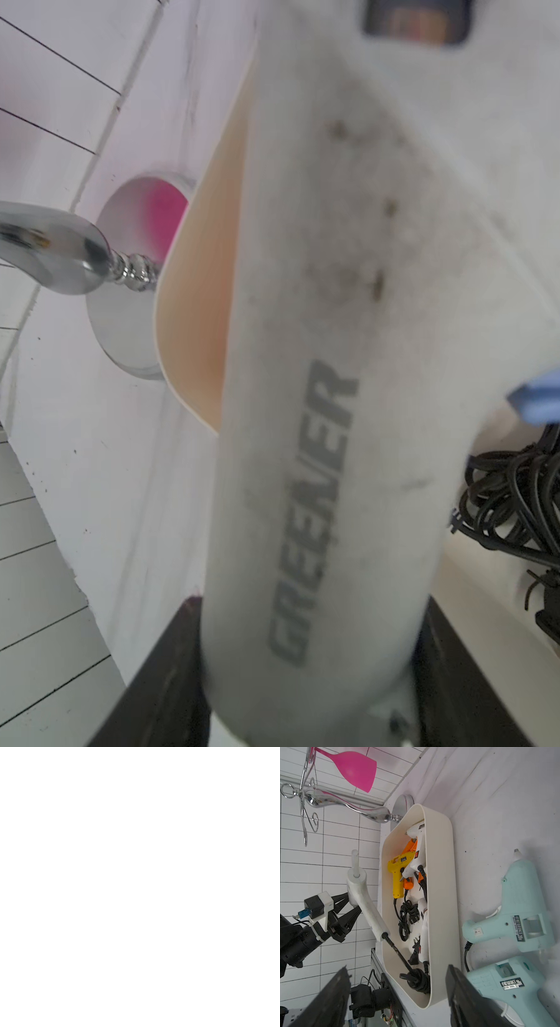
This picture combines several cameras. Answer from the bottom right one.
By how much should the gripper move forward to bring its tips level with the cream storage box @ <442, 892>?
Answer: 184mm
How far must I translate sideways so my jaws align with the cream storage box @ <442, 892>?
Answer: 75mm to the right
